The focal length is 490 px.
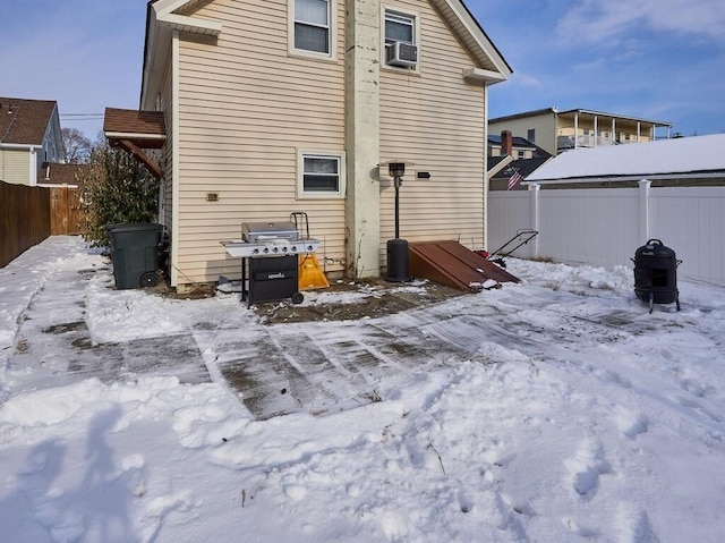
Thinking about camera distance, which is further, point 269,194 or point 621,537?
point 269,194

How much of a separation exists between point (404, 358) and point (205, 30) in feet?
19.7

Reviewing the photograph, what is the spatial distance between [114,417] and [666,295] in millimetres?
6522

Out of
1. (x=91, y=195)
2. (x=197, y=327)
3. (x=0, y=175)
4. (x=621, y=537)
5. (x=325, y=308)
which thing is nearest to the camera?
(x=621, y=537)

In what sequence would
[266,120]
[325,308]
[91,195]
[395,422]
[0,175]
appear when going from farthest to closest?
[0,175], [91,195], [266,120], [325,308], [395,422]

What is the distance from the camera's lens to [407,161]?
9773 millimetres

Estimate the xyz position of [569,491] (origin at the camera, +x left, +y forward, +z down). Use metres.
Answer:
(-1.08, 2.59, 1.15)

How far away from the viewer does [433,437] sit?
10.2ft

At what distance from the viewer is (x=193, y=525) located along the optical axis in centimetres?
229

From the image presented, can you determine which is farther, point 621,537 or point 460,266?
point 460,266

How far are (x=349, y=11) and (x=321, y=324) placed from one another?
606cm

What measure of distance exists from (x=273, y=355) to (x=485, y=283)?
458cm

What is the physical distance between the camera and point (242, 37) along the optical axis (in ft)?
26.5

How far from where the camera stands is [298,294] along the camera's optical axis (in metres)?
7.15

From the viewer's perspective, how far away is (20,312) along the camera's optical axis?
256 inches

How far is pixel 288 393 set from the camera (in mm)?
3875

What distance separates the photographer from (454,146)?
10.5 m

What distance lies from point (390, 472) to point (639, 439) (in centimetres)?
162

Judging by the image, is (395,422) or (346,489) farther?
(395,422)

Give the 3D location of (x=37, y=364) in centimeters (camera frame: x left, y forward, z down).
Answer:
(294, 449, 84)

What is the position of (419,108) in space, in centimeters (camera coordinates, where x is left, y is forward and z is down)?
(-115, 991, -327)

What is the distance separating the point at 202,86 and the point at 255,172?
5.04ft

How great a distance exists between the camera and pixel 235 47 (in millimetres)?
8016
